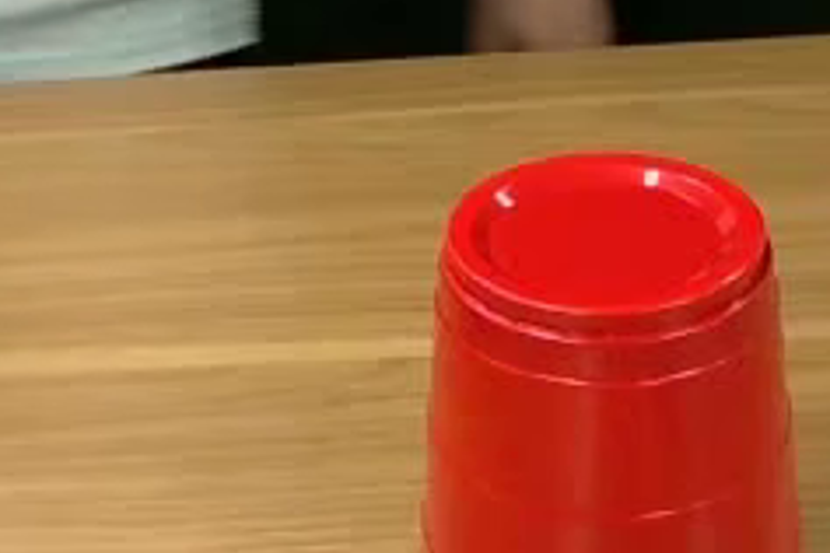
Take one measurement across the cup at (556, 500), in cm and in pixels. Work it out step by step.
True size ≈ 7.3 cm
Opposite edges: (425, 500), (796, 500)
Apparent size = 796 - 425 = 371 px
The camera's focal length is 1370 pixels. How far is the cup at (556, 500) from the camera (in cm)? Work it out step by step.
Depth = focal length × true size / apparent size = 1370 × 7.3 / 371 = 27.0 cm
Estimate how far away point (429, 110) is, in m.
0.590
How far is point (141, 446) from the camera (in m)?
0.396
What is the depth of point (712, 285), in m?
0.242
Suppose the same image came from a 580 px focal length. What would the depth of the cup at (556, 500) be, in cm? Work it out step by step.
Depth = focal length × true size / apparent size = 580 × 7.3 / 371 = 11.4 cm
